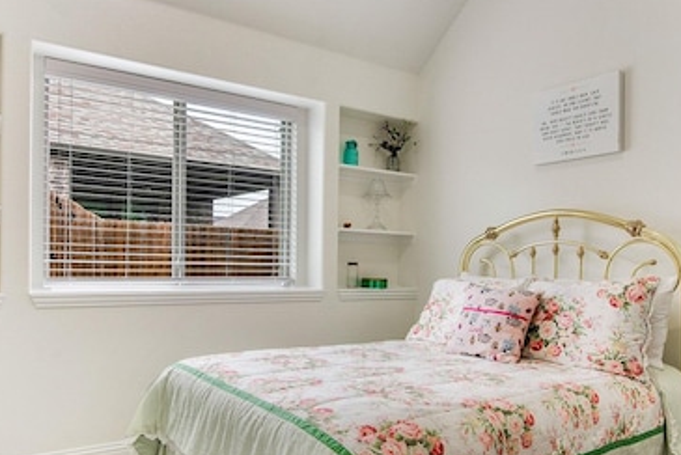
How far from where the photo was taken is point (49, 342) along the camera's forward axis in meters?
2.75

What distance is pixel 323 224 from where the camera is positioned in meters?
3.74

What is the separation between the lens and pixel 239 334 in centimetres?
333

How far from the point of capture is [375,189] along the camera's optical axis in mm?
4185

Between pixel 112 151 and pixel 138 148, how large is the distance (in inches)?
5.9

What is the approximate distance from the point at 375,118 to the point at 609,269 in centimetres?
198

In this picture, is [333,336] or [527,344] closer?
[527,344]

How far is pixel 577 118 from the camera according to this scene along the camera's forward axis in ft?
9.98

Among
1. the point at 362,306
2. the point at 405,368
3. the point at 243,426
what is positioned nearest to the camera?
the point at 243,426

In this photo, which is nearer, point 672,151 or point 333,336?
point 672,151

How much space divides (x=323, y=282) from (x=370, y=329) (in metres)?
0.51

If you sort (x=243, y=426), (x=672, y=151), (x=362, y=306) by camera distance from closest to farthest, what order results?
(x=243, y=426), (x=672, y=151), (x=362, y=306)

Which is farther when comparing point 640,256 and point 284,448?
point 640,256

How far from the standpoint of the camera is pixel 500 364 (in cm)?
235

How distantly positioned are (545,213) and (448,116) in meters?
1.11

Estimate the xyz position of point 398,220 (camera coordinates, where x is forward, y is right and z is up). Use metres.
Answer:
(4.26, 0.44, 0.04)

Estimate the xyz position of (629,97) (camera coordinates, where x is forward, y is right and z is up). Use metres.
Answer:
(2.86, 1.46, 0.65)

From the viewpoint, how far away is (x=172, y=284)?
3.37 metres

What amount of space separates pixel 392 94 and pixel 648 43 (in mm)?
1694

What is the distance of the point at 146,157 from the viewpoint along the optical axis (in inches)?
130

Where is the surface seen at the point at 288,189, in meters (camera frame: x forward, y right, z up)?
(3.89, -0.36, 0.26)

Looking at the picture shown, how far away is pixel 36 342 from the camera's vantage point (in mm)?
2718

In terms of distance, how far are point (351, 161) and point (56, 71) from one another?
1.84 metres
